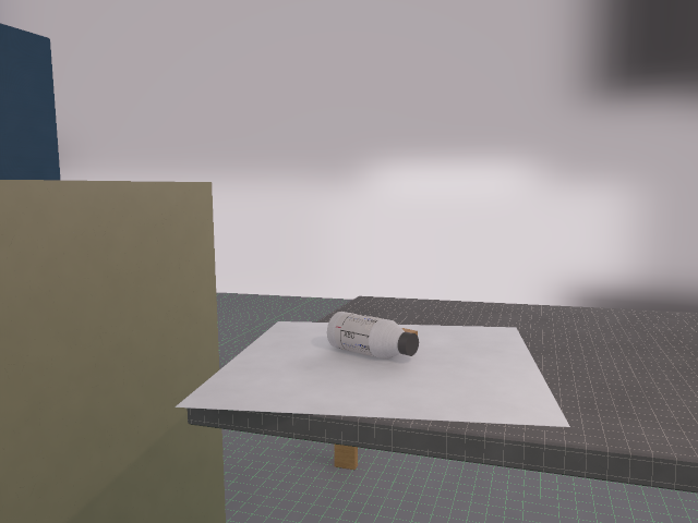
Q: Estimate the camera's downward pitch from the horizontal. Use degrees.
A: 7°
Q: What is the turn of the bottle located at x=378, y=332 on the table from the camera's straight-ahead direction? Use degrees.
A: 48°
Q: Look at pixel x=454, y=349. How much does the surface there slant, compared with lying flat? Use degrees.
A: 0°
